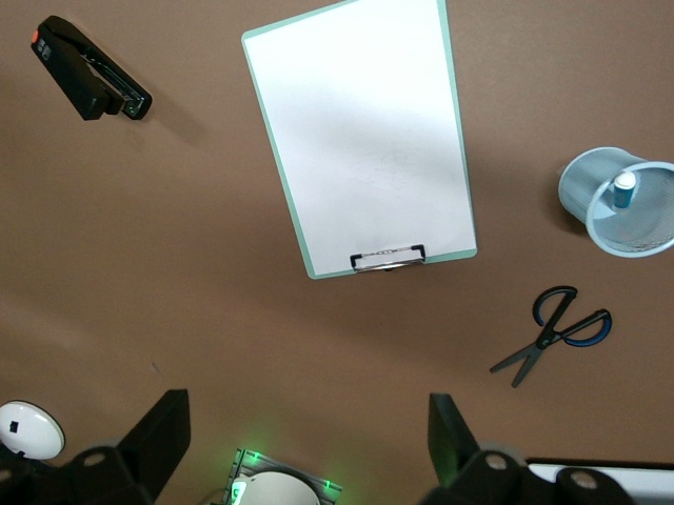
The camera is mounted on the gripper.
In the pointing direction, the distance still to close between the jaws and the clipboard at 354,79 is 0.319 m.
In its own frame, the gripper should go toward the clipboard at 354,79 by 0.030 m to the right and 0.221 m up.
